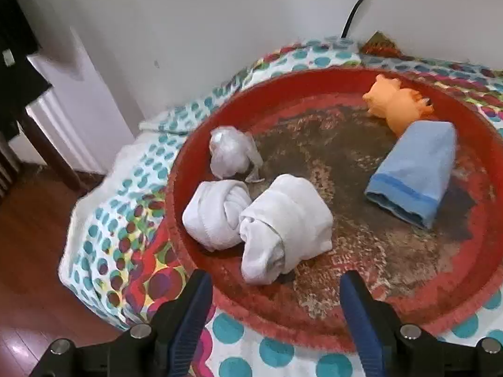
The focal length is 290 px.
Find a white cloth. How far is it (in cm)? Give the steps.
Position in the image: (286, 226)
Edges: (259, 196), (297, 264)
Span in pixels = √((297 - 259)² + (264 - 196)²) = 78 px
Actual span ≈ 5.4 cm
Distance from the camera = focal length · actual span / span in pixels = 290 · 5.4 / 78 = 20.1 cm
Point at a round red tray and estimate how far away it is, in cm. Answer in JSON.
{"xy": [312, 128], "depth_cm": 32.3}
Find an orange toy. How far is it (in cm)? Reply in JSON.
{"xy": [401, 105], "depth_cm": 25.8}
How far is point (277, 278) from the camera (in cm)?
21.4
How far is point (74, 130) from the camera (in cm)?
99.3
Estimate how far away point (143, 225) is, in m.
0.403
